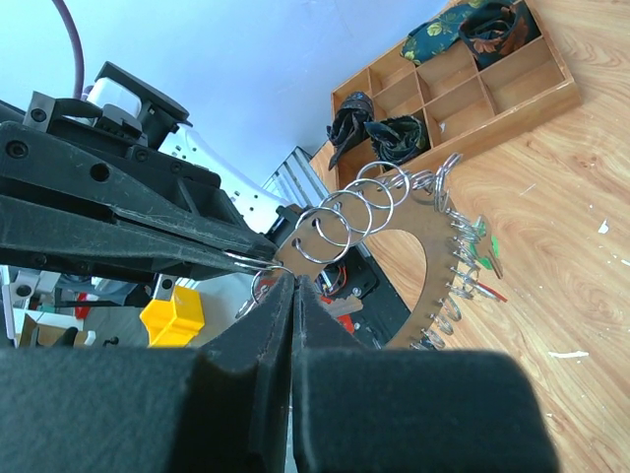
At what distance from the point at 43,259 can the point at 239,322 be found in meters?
0.130

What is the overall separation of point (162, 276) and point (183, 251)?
2.70 inches

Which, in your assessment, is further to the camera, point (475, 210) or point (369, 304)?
point (369, 304)

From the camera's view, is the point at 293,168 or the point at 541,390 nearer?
the point at 541,390

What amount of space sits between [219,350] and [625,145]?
50.6cm

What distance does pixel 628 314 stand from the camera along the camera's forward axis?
1.179 feet

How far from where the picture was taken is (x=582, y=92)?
464 millimetres

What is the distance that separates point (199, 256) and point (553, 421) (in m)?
0.393

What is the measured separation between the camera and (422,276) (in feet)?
1.720

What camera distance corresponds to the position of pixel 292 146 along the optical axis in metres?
0.846

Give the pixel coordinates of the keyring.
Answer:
(413, 256)

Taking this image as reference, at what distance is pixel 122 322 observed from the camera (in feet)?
10.662

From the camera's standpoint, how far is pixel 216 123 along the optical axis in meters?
0.758

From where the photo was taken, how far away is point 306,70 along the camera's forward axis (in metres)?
0.746

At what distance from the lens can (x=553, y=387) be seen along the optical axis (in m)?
0.378

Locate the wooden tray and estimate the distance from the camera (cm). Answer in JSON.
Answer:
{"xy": [512, 118], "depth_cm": 47.6}

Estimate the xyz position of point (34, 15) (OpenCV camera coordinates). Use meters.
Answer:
(-0.414, -0.326, 0.567)

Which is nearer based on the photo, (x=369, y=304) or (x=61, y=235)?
(x=61, y=235)

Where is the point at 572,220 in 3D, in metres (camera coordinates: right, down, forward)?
(0.289, -0.015, 0.421)
